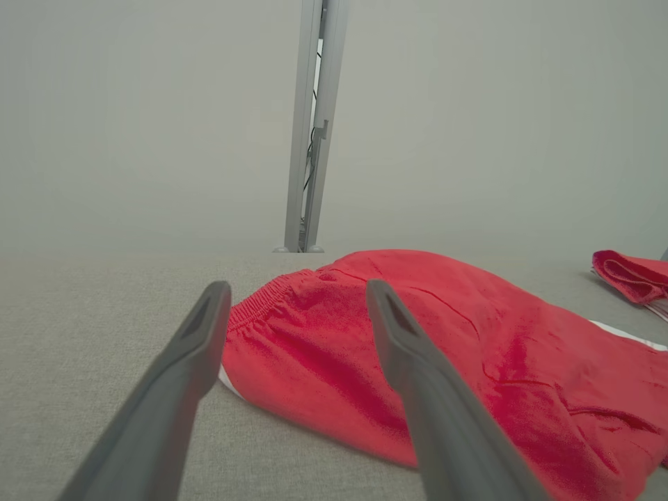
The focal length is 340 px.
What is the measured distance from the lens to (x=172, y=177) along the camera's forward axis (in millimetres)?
614

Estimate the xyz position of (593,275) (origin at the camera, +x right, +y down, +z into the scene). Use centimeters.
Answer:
(36.1, 3.5, 50.5)

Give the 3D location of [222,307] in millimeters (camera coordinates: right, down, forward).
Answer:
(-30, 15, 91)

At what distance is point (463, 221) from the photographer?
2.651 ft

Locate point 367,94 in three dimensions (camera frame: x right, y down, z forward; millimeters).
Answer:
(60, -285, 633)

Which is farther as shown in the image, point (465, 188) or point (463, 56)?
point (465, 188)

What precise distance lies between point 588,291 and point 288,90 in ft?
1.750

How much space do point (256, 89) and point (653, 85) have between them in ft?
2.724

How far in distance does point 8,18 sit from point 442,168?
784 mm

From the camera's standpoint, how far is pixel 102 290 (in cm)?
31.0

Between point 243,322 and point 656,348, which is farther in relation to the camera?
point 656,348

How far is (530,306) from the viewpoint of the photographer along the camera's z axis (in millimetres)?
289

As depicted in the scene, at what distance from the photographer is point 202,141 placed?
0.597 metres

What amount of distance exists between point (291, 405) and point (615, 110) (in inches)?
36.12

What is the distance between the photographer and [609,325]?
374 mm

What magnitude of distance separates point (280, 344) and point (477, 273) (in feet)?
0.568

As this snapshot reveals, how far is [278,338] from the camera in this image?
0.775ft

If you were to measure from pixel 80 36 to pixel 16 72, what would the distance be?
118mm

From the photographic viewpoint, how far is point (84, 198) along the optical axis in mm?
593

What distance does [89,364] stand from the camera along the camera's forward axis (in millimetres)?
229

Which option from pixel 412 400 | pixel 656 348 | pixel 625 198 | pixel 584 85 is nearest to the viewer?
pixel 412 400

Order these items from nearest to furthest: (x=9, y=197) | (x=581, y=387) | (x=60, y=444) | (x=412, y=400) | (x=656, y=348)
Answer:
(x=412, y=400) < (x=60, y=444) < (x=581, y=387) < (x=656, y=348) < (x=9, y=197)

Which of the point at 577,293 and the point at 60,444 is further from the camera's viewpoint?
the point at 577,293
